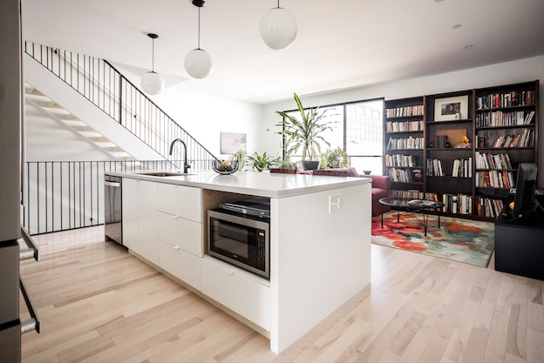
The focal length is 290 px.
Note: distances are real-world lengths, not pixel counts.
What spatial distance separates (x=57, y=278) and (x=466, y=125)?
20.4 ft

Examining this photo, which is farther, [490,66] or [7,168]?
[490,66]

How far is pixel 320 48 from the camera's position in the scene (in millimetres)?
4236

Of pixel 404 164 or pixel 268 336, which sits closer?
pixel 268 336

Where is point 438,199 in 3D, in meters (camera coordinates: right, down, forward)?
(3.09, 0.34, 5.38)

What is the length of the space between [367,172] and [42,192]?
5.65 metres

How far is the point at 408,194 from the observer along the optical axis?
571 centimetres

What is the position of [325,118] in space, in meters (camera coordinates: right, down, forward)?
(1.40, -1.64, 7.56)

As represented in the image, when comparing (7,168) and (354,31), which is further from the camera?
(354,31)

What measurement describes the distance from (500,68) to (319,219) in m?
5.14

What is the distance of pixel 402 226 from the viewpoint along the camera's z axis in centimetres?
433

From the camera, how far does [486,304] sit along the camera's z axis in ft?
6.66

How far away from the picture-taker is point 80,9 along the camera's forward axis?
3.18 meters

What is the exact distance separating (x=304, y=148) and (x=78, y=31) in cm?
327

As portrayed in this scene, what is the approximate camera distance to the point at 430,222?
4.70 m

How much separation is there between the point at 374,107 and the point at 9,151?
6.78 meters

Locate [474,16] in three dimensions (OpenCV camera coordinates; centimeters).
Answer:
(227, -185, 323)

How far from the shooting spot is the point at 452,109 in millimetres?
5218

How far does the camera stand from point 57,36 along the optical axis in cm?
390

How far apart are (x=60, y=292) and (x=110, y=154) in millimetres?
3620

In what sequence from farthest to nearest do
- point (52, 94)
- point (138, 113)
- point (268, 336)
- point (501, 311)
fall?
point (138, 113)
point (52, 94)
point (501, 311)
point (268, 336)

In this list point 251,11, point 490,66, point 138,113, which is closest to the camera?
point 251,11

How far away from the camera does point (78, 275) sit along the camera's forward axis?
2.59 metres
